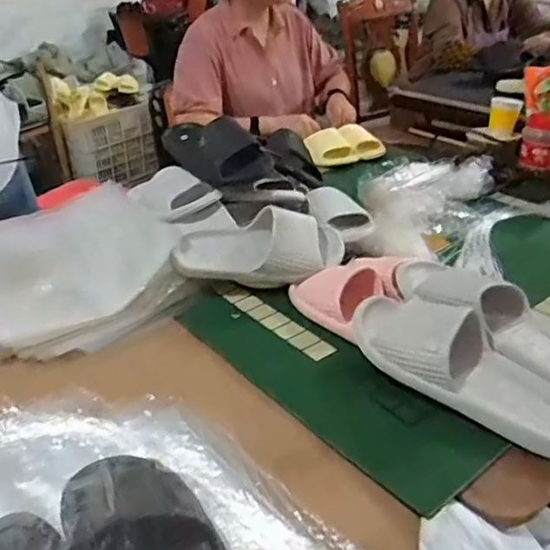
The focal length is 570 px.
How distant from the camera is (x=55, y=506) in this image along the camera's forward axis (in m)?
0.581

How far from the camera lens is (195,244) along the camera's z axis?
3.016 feet

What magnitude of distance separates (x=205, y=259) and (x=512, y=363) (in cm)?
46.3

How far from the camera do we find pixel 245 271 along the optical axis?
0.894m

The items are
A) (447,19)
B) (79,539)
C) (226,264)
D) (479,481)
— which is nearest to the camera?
(79,539)

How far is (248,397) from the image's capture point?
0.744 m

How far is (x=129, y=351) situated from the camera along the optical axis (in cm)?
84.0

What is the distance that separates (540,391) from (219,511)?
1.291 feet

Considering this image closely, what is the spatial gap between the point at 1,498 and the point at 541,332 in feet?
2.206

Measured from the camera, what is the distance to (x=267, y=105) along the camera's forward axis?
1725 mm

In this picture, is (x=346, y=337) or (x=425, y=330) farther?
(x=346, y=337)

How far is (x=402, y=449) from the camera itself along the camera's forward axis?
715mm

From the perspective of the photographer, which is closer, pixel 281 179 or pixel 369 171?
pixel 281 179

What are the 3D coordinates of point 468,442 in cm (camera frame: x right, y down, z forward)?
(22.3, 19.3, 67.9)

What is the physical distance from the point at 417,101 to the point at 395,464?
1.398m

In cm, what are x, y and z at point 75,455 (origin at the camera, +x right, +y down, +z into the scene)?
(-21.9, 19.8, 62.9)

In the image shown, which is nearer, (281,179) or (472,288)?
(472,288)

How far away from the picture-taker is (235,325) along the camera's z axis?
851mm

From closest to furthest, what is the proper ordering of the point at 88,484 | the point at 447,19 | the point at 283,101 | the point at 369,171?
the point at 88,484
the point at 369,171
the point at 283,101
the point at 447,19

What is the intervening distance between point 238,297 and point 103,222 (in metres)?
0.328

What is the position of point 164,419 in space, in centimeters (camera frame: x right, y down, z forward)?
(-12.8, 16.7, 66.8)

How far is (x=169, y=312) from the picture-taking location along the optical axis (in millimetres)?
887

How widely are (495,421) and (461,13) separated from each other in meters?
1.975
